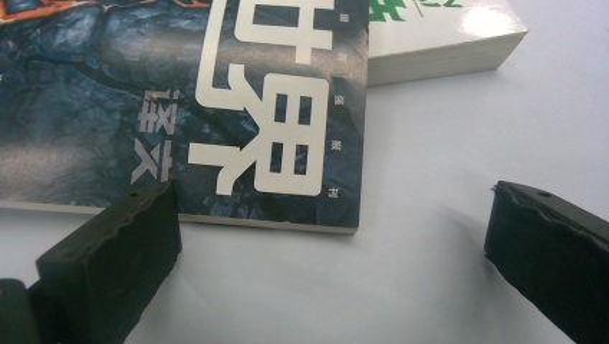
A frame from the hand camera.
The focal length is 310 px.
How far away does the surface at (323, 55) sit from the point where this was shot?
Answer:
10.3 centimeters
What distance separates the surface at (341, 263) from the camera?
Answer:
9.6 centimeters
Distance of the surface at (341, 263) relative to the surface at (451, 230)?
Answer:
3.8 centimeters
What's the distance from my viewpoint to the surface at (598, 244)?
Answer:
5.7 centimeters
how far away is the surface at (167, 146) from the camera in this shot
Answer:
9.3 centimeters
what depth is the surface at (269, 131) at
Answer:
9.8 centimeters
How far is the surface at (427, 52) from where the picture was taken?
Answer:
11.3 centimeters
